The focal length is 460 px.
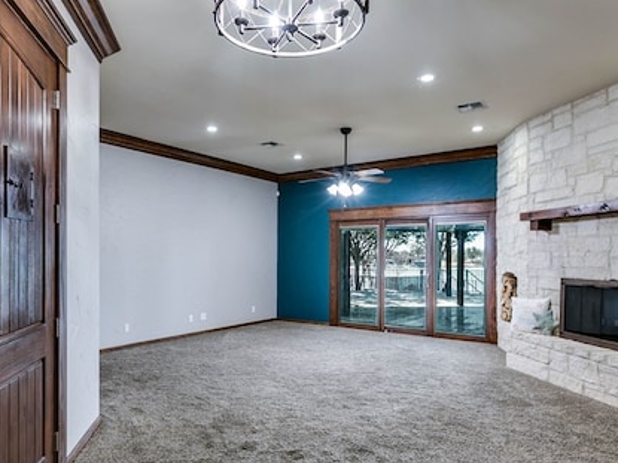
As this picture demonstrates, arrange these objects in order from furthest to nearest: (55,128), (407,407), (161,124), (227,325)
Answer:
1. (227,325)
2. (161,124)
3. (407,407)
4. (55,128)

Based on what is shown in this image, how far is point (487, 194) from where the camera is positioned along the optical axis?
6833 millimetres

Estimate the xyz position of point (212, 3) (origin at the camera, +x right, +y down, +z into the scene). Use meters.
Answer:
(-0.61, -1.41, 2.95)

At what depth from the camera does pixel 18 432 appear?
1.95 m

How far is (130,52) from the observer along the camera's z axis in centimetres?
358

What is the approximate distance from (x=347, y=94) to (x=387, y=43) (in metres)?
1.06

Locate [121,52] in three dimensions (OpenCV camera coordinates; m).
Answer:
(-1.45, -1.36, 3.58)

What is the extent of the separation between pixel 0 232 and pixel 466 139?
5797 mm

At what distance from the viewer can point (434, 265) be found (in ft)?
23.7

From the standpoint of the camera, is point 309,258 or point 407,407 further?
point 309,258

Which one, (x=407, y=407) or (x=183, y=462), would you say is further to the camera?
(x=407, y=407)

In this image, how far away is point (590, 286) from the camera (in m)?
4.58

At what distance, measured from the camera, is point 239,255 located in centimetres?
789

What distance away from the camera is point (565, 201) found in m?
4.96

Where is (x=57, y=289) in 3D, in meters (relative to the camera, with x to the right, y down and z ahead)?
(-1.37, 0.32, 2.42)

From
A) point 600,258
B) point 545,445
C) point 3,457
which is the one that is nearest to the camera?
point 3,457

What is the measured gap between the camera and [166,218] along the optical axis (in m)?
6.55

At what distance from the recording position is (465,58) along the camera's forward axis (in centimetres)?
386

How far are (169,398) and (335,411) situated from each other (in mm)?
1430

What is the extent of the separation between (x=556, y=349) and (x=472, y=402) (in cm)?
122

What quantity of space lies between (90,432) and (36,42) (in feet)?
7.77

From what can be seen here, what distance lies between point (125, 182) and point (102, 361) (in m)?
2.30

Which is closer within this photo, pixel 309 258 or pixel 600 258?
pixel 600 258
